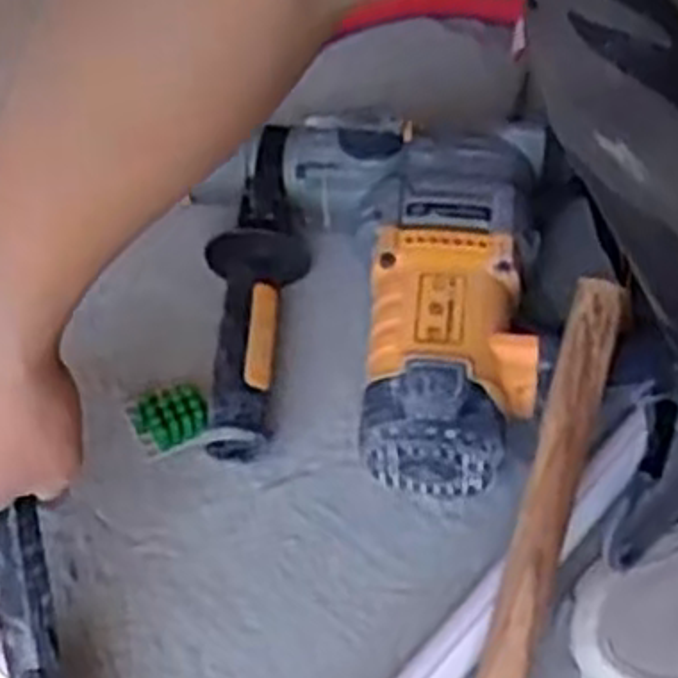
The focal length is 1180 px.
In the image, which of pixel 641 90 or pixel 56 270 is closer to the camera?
pixel 641 90

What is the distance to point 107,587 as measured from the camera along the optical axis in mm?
662

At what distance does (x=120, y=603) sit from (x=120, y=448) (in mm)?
93

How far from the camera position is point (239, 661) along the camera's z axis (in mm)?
650

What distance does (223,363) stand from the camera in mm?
683

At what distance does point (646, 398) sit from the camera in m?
0.66

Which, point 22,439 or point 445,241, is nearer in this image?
point 22,439

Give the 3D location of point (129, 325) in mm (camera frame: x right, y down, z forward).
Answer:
(-130, -8, 729)

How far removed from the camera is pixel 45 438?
1.674 feet

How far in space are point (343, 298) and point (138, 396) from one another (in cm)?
14.9

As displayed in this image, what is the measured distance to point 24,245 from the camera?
430 millimetres

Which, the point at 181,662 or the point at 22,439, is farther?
the point at 181,662

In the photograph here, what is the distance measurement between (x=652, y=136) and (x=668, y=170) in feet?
0.04

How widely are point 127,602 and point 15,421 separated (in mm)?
196

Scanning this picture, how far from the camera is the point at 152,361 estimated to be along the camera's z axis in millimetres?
741

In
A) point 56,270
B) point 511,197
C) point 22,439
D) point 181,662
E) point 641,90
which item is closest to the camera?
point 641,90

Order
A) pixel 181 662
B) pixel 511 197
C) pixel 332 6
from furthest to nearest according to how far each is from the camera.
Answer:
pixel 511 197, pixel 181 662, pixel 332 6

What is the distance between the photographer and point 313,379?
2.448ft

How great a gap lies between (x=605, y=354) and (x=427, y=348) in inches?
3.79

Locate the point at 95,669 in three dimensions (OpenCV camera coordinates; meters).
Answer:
(-0.131, 0.177, 0.645)

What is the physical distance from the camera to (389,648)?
2.143 ft

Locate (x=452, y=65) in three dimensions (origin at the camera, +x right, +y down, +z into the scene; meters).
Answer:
(0.079, -0.191, 0.815)

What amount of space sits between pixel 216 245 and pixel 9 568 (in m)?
0.26
